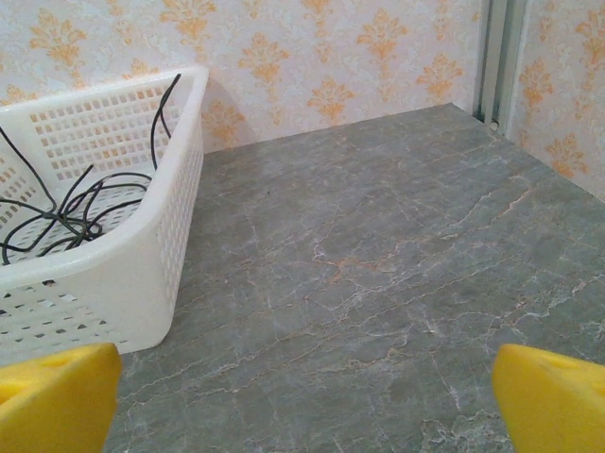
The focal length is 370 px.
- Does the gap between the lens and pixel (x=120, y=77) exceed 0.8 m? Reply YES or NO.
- NO
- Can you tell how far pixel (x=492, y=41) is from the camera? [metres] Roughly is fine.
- 0.43 m
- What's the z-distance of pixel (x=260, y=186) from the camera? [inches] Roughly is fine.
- 15 in
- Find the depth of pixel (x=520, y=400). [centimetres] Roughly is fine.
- 8 cm
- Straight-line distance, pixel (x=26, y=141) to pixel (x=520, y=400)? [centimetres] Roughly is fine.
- 52 cm
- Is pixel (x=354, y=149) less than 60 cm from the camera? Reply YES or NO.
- YES
